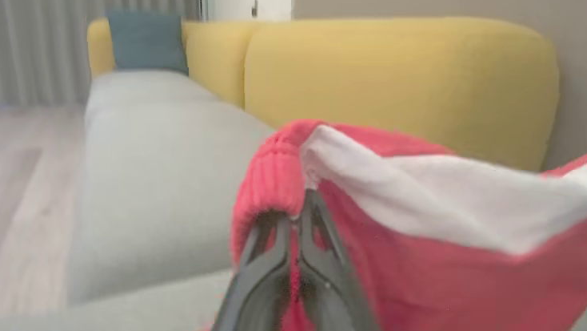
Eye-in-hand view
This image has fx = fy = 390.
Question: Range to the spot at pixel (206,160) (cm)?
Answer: Somewhere near 84.6 centimeters.

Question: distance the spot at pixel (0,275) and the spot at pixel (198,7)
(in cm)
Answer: Around 305.5 centimeters, point to point.

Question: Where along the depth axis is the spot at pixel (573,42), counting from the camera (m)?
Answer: The depth is 0.759 meters.

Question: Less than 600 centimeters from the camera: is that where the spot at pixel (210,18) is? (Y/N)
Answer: Y

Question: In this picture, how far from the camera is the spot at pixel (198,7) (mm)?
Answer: Somewhere near 3556 millimeters.

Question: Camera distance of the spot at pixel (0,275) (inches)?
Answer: That's 41.1 inches.

